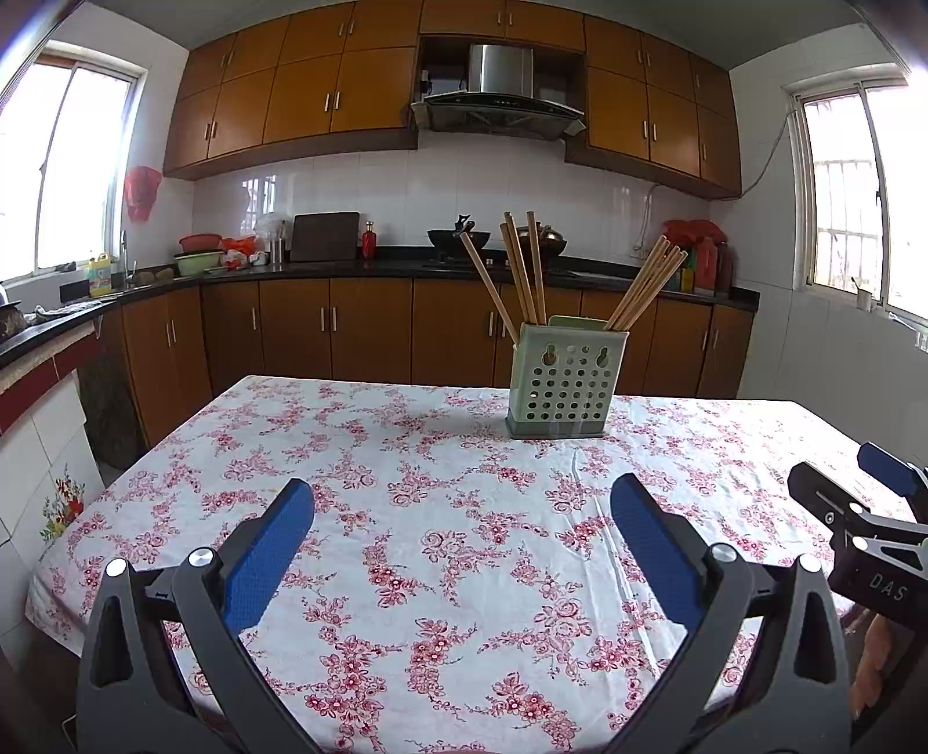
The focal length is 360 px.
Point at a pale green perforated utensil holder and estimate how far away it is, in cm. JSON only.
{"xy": [565, 365], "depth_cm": 39.5}
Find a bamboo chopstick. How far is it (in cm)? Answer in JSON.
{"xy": [504, 228], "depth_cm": 31.2}
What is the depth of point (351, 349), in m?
1.56
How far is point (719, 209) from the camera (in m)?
1.75
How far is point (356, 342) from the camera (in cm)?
155.5
